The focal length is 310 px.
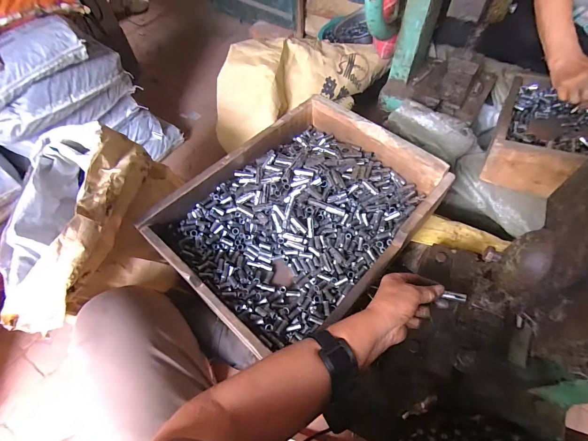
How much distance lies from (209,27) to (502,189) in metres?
1.598

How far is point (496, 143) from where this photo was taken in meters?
0.578

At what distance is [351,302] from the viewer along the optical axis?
48.7 cm

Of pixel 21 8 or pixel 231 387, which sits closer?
pixel 231 387

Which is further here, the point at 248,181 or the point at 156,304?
the point at 248,181

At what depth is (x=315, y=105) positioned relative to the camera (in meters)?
0.649

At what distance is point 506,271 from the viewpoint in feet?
1.078

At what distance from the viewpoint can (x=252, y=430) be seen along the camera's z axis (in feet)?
0.992

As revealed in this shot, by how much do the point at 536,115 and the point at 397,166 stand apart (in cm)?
39.0

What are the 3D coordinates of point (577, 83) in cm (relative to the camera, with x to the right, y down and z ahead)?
(58.6, -28.3, 64.1)

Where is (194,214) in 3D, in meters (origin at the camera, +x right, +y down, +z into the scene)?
(-0.183, -0.011, 0.573)

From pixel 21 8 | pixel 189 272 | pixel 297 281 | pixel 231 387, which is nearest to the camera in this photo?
pixel 231 387

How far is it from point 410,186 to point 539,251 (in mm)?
317

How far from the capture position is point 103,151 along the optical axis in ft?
1.710

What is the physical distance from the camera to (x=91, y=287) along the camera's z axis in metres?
0.513

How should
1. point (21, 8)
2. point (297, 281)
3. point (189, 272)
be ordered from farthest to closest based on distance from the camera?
point (21, 8), point (297, 281), point (189, 272)

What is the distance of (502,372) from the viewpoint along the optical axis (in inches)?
17.23

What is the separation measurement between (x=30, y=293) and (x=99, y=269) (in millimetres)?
94

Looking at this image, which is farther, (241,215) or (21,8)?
(21,8)

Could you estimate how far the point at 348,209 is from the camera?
1.961 feet

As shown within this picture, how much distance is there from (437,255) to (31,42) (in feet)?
3.344

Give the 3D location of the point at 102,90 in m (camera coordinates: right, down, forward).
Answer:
(-0.580, -0.394, 0.942)

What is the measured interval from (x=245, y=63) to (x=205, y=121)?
0.534 m
